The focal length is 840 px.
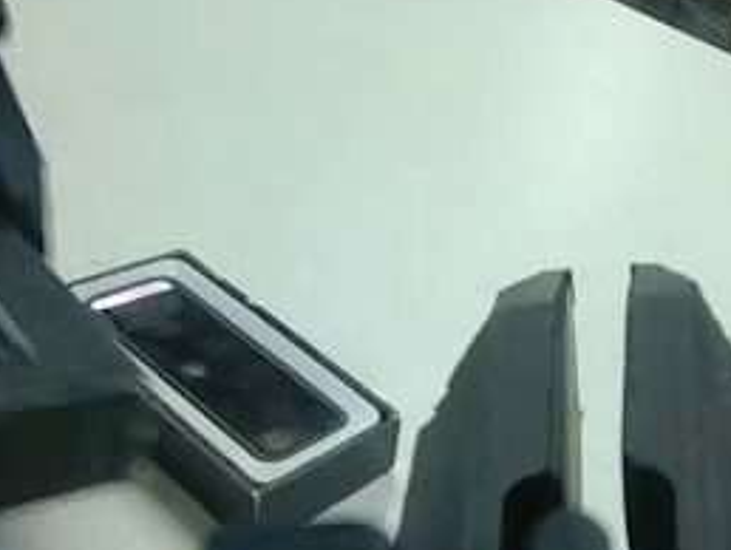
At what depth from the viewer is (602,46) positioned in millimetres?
618

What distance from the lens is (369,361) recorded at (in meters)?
0.298

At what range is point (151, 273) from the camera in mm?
294

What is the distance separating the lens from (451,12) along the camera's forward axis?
24.83 inches

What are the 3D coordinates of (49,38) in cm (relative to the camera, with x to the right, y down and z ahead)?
(-15.6, -12.1, 49.8)

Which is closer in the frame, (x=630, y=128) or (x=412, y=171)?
(x=412, y=171)

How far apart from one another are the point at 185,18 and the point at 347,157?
17.9 centimetres

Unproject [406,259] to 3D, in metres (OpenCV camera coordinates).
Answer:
(0.017, -0.006, 0.355)

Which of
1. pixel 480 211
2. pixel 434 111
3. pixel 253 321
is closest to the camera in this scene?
pixel 253 321

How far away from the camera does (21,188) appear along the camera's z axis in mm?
253

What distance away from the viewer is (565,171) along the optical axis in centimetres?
43.8

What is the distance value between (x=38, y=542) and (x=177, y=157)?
0.686ft

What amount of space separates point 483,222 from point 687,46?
37.0cm

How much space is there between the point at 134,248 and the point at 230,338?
9.1 centimetres

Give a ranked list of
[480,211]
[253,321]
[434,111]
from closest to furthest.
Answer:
[253,321] → [480,211] → [434,111]

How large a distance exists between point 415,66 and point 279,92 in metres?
0.097

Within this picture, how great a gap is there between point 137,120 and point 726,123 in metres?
0.348

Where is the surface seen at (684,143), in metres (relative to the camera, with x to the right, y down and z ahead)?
(0.189, -0.082, 0.488)

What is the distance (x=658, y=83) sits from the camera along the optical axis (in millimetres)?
567

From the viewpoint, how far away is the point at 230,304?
28.3cm

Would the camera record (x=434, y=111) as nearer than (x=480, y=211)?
No

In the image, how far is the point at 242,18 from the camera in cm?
55.9
